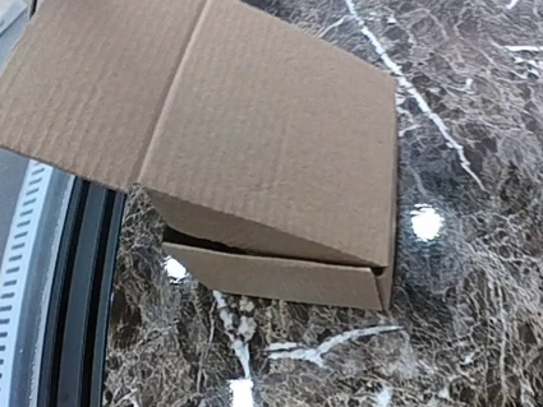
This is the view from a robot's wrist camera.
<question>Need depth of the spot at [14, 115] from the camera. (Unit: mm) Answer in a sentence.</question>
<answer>From the viewpoint of this photo, the spot at [14, 115] is 125 millimeters away.</answer>
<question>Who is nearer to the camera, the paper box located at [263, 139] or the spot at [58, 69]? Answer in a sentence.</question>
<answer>Of the two, the paper box located at [263, 139] and the spot at [58, 69], the one nearest the camera is the spot at [58, 69].</answer>
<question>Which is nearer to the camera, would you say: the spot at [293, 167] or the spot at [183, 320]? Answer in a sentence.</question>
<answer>The nearer to the camera, of the spot at [293, 167] and the spot at [183, 320], is the spot at [293, 167].</answer>
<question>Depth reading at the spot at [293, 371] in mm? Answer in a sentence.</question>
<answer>The distance between the lens and the spot at [293, 371] is 217 millimeters.</answer>
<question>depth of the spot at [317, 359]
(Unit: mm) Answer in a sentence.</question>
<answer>The camera is separated from the spot at [317, 359] by 216 millimeters.</answer>
